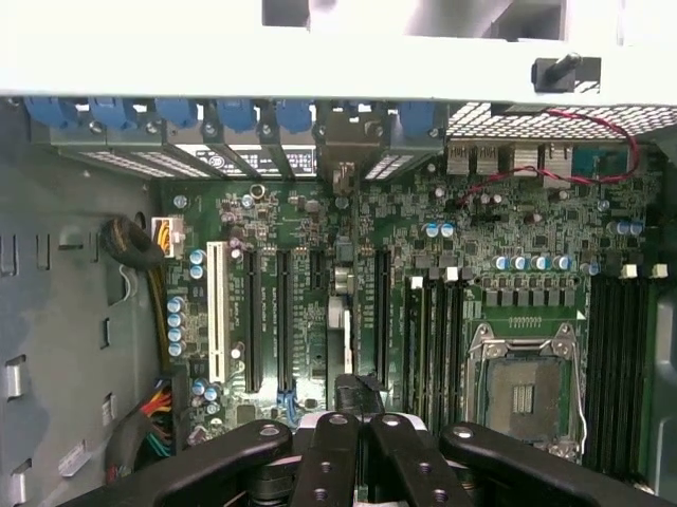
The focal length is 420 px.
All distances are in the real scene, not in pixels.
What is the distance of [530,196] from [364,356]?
14.8cm

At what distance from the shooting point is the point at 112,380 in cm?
21.0

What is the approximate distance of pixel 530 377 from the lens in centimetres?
27.3

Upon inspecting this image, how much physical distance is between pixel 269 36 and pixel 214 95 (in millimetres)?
21

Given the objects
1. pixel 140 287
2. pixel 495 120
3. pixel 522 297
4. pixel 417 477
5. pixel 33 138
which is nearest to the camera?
pixel 417 477

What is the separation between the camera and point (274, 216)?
261 millimetres

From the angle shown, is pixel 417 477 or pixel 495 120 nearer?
pixel 417 477

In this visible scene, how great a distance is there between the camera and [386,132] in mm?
151

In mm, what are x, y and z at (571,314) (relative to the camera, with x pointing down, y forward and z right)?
(37, 273, 155)

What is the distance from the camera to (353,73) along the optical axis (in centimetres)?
11.0

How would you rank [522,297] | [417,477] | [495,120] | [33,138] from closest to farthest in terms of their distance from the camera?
1. [417,477]
2. [33,138]
3. [495,120]
4. [522,297]

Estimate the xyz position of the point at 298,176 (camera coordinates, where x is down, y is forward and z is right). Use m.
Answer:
(-0.049, 0.249, -0.023)

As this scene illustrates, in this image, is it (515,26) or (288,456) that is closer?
(288,456)

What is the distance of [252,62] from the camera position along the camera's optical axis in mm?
108

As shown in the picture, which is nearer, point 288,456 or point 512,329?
point 288,456

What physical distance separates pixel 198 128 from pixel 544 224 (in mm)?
220

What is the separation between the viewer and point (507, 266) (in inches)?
10.51

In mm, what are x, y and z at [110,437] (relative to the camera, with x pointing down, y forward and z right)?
(90, 206, -113)

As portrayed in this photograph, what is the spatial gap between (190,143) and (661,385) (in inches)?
12.70

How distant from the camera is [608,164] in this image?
0.864 ft

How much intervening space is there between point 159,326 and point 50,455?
0.104 m

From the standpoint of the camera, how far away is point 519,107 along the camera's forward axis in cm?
12.7

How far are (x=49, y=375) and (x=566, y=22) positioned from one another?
1.177ft
